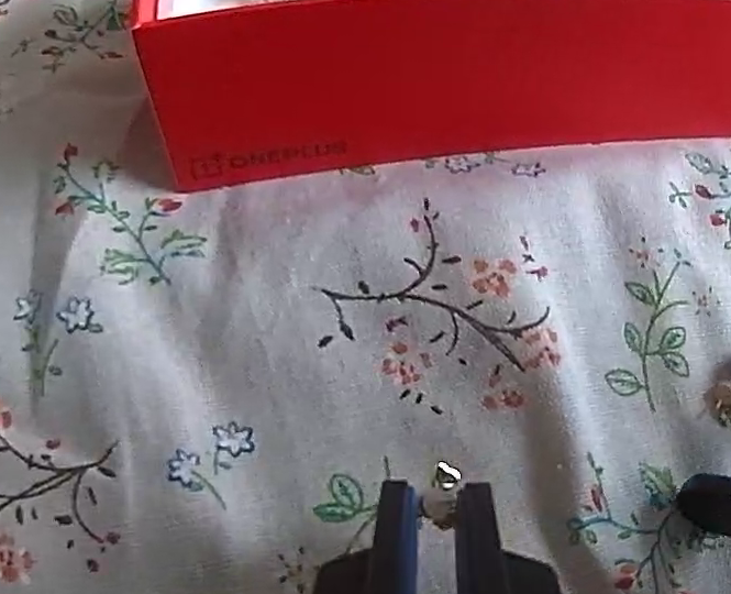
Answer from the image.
Relative to the camera, the spot at pixel column 365, row 362 sits at a depth of 15.2 centimeters.
In camera coordinates, the spot at pixel column 181, row 70 has a depth of 14.1 centimeters.
The picture puts the spot at pixel column 644, row 105 at a depth of 17.3 centimeters.
A string stretched from the spot at pixel column 517, row 295 to the spot at pixel column 365, row 362 would measure 4.0 centimeters.
In the real scene, the spot at pixel column 643, row 416 and the spot at pixel column 706, row 26 are separated by 10.1 centimeters, point to point.
